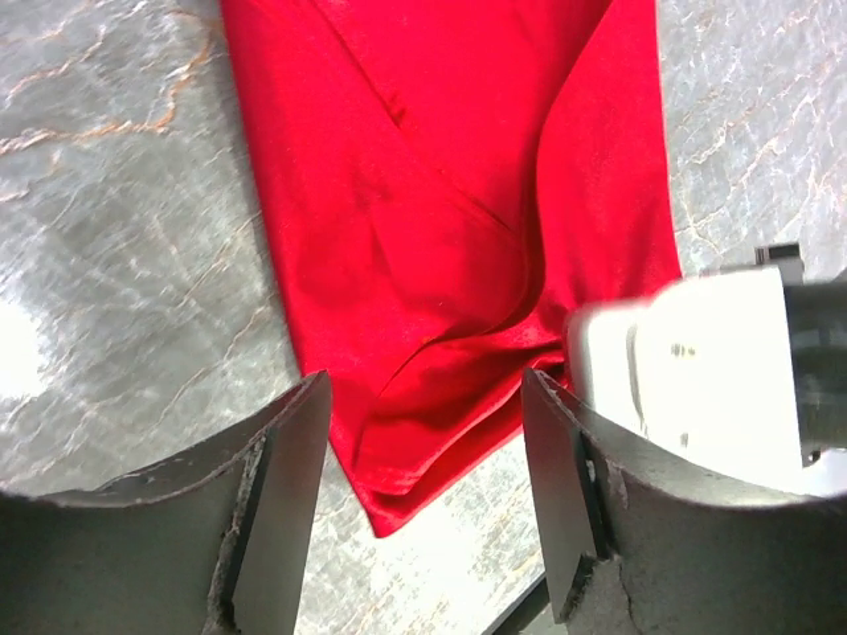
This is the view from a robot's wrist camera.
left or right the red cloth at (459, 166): right
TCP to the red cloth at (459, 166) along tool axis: 115 millimeters
